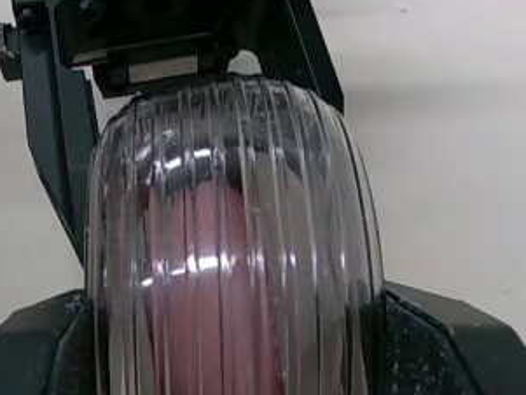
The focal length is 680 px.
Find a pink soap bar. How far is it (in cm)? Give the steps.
Pixel: (215, 324)
Edge pixels: (151, 325), (274, 313)
Span in the image = sqrt((274 - 151)^2 + (325 - 313)^2) = 124 px
Actual span: about 1.6 cm
Depth = focal length * actual span / span in the image = 680 * 1.6 / 124 = 8.8 cm
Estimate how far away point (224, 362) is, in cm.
8.9
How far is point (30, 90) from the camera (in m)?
0.151
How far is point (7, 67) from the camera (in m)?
0.175
